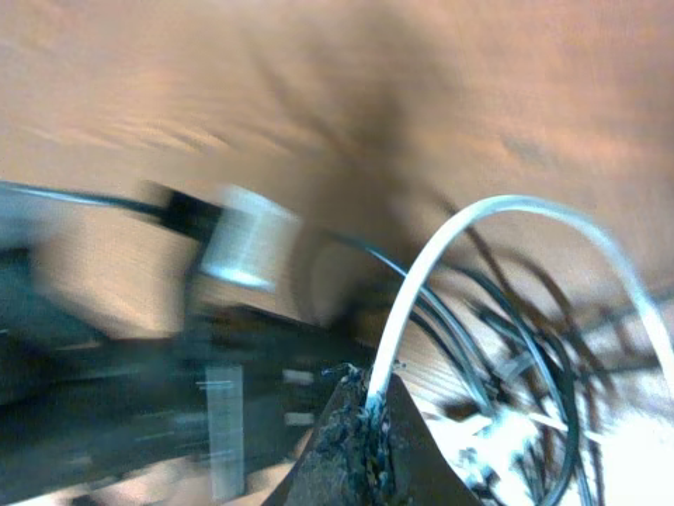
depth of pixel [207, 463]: 21.0cm.
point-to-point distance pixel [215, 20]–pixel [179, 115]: 9.4cm.
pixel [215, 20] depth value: 41.6cm.
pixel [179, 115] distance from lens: 44.6cm.
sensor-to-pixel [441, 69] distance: 26.4cm.
